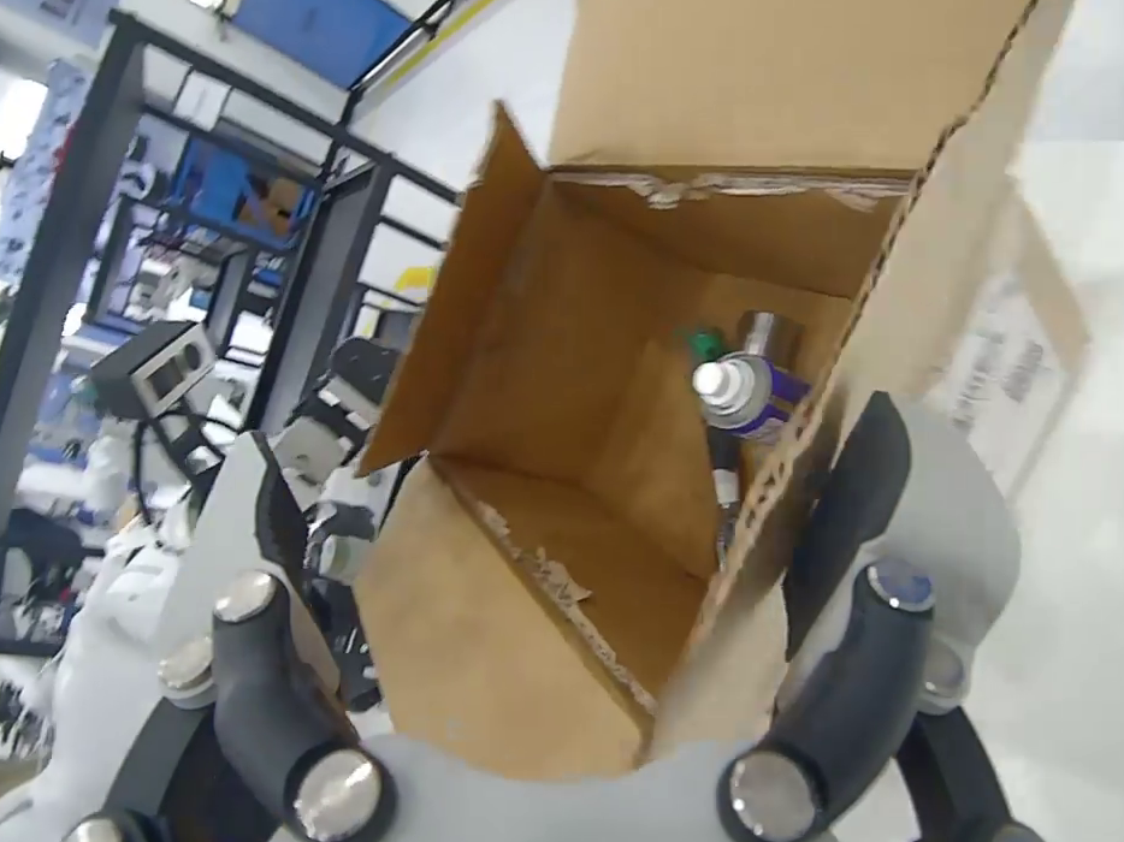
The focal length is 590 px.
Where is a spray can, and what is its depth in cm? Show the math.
Position in the image: (747, 398)
Endpoints: (721, 429), (765, 358)
Size in pixels = sqrt((765 - 721)**2 + (429 - 358)**2) = 84 px
Actual size ~ 4.4 cm
Distance = focal length * actual size / size in pixels = 590 * 4.4 / 84 = 30.9 cm
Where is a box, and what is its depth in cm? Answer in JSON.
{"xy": [796, 102], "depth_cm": 25.4}
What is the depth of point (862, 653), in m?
0.068
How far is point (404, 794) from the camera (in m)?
0.064
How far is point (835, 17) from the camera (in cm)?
24.0
